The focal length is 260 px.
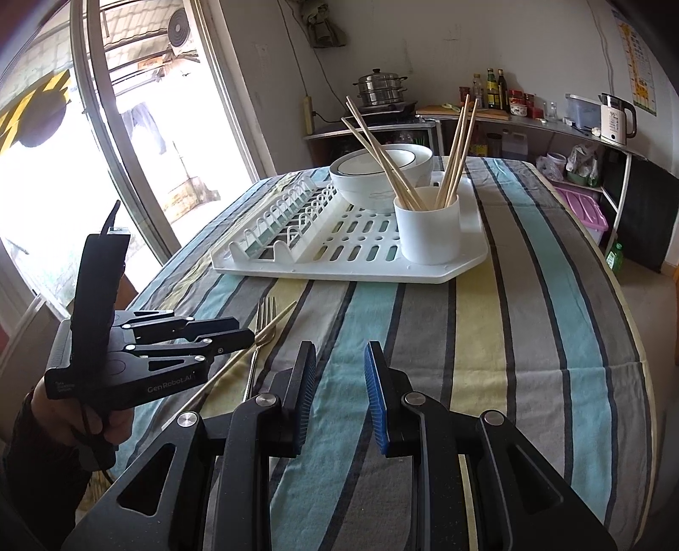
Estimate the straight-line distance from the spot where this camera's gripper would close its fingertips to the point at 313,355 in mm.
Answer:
19

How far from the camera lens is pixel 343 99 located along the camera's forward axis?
1.437 m

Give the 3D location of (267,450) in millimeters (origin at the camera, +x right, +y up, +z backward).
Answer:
(-21, -51, -66)

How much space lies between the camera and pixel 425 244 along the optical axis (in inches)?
9.47

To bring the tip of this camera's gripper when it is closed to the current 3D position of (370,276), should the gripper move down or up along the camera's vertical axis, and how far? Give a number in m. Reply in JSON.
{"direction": "up", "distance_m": 0.045}

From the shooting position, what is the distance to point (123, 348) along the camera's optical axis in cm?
12.9

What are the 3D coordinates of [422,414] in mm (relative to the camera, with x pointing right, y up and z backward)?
(26, -40, -71)

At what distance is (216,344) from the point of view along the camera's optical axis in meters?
0.188

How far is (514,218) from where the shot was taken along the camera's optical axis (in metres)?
0.299

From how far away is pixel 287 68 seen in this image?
1.044 m

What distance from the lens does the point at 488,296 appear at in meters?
0.220

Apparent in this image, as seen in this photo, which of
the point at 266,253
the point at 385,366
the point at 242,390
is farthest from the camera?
the point at 266,253

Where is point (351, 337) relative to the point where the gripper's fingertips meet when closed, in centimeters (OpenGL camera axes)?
(1.1, -1.0, -9.8)

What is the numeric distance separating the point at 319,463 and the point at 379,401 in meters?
0.113

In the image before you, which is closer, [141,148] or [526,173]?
[526,173]

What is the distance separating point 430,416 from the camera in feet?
0.228

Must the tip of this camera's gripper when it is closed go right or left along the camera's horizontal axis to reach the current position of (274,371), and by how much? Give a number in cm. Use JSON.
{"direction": "left", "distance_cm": 5.7}

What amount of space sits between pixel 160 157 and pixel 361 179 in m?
2.472

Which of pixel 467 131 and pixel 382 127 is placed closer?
pixel 467 131

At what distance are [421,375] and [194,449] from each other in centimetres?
16.6

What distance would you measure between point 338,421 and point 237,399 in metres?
0.094

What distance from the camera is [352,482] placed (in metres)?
0.135

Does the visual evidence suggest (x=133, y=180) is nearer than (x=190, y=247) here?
No

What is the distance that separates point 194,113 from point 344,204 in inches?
96.22

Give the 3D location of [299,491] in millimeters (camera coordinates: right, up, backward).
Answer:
(-26, -141, -136)

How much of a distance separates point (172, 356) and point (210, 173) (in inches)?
111.27

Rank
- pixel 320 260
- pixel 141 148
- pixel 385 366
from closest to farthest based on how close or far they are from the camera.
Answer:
pixel 385 366 → pixel 320 260 → pixel 141 148
